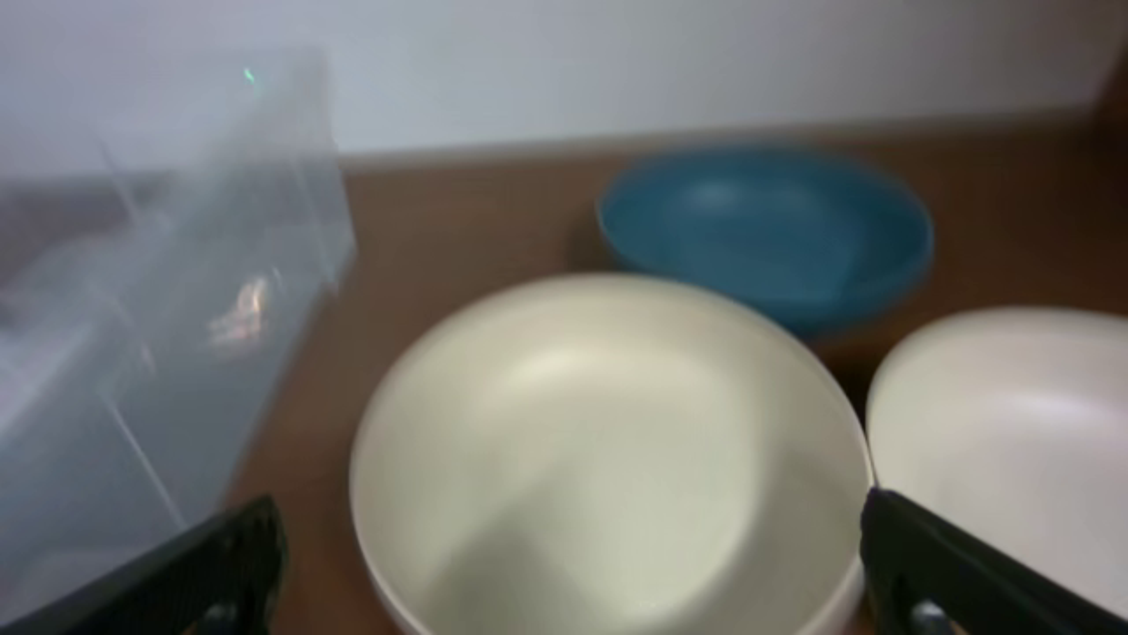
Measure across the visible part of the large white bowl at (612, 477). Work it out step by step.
Real size ≈ 19.9 cm
Edge pixels: (353, 455), (866, 455)
Size in pixels = 866 − 353 = 513 px
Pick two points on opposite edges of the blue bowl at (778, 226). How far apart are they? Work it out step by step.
Real size ≈ 20.6 cm
Edge pixels: (628, 171), (917, 284)
Size in pixels = √((917 − 628)² + (284 − 171)²) = 310 px
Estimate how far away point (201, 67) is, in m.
0.403
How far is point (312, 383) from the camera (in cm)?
33.1
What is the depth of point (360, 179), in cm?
54.5
